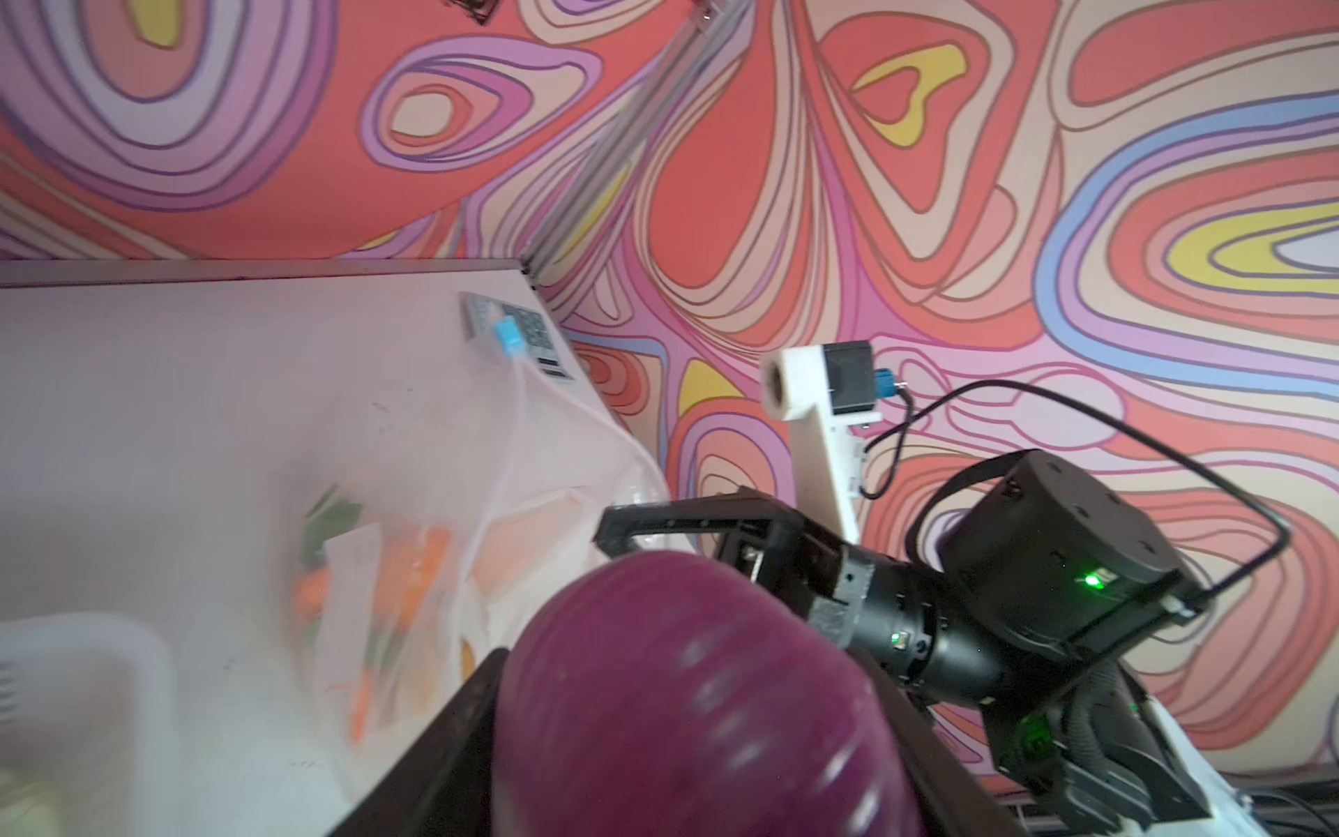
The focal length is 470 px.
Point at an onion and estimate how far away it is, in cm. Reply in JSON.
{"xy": [694, 695], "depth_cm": 6.1}
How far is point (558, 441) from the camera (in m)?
0.632
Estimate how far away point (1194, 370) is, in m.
0.446
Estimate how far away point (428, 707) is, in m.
0.389
